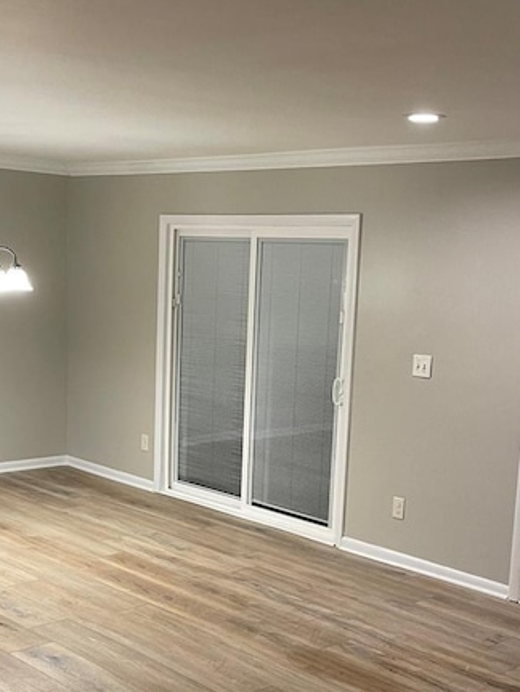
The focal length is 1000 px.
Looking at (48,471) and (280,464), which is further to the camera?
(48,471)

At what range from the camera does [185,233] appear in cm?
672

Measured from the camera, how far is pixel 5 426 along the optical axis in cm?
732

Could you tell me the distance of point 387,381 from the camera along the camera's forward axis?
5506 millimetres

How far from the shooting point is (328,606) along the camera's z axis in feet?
15.7

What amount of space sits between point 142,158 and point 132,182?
0.40 meters

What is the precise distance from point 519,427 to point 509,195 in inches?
44.3

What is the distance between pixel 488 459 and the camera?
5048 mm

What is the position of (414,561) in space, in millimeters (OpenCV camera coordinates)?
(844, 1171, 5397)

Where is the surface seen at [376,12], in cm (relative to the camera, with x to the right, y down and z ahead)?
(28, -79, 249)

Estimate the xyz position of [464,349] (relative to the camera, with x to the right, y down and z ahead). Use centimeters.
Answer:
(104, 2, 515)

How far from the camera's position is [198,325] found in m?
6.72

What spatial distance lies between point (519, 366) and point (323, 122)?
59.5 inches

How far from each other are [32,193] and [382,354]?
309 cm

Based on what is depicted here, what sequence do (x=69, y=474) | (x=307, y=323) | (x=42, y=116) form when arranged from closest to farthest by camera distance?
(x=42, y=116), (x=307, y=323), (x=69, y=474)

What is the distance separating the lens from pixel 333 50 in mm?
2937

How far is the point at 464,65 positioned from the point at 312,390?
10.2 ft

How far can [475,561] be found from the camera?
5.12 m

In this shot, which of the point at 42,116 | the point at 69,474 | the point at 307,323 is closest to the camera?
the point at 42,116

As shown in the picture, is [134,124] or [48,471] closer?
[134,124]

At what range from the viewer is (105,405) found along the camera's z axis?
736 cm

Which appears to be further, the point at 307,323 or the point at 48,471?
the point at 48,471

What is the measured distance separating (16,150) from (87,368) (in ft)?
5.78
